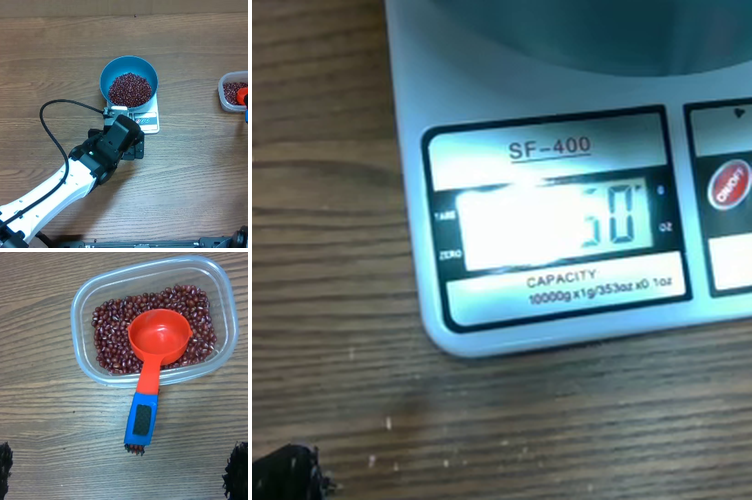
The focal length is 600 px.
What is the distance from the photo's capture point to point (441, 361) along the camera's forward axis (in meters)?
0.177

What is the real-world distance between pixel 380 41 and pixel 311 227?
0.063 meters

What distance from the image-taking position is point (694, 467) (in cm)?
16.5

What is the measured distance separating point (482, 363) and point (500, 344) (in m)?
0.015

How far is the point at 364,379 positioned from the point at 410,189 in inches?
2.19

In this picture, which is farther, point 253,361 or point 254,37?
point 254,37

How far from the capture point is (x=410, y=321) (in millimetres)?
180

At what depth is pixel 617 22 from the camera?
9.9 centimetres

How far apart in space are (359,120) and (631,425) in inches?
4.87

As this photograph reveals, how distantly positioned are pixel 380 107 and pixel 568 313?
0.289ft

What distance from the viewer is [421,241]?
0.167m

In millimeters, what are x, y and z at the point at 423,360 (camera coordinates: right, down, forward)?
(-22, 32, 177)

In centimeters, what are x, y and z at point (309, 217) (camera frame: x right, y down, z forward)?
(-5.5, -0.9, 18.9)

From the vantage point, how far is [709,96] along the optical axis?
0.542ft

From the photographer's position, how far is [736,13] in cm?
9.2

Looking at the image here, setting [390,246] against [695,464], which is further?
[390,246]

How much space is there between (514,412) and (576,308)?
36 mm

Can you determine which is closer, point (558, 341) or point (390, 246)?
point (558, 341)

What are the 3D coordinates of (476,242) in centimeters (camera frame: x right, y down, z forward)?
(-0.6, -0.2, 16.6)

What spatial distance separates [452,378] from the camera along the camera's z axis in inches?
6.91

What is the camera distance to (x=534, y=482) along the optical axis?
0.168 metres
